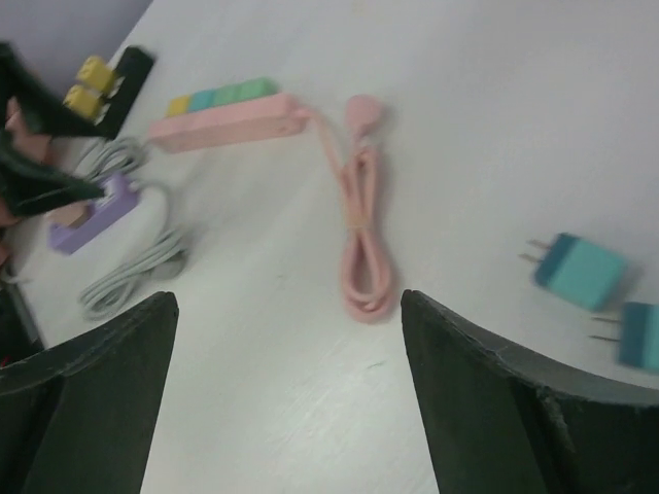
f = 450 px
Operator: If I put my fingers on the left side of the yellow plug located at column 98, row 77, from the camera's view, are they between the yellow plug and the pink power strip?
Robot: no
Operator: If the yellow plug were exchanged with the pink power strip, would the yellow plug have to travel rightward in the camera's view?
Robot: yes
